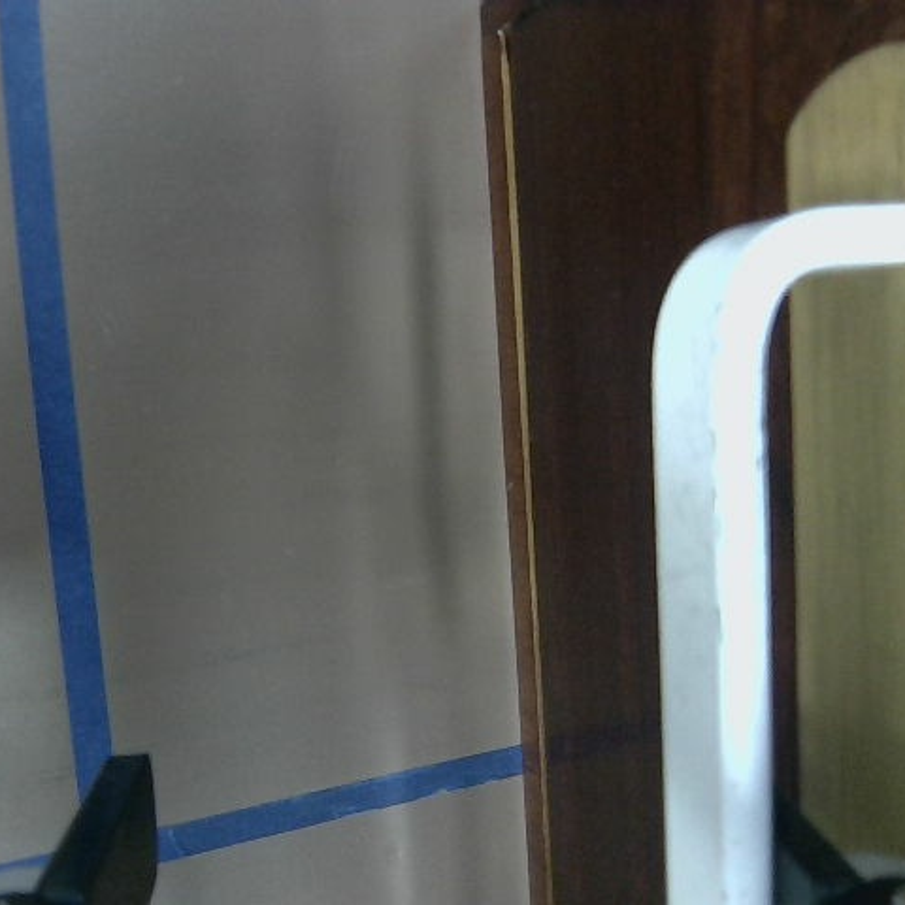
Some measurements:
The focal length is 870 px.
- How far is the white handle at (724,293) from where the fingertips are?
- ~3.8 in.
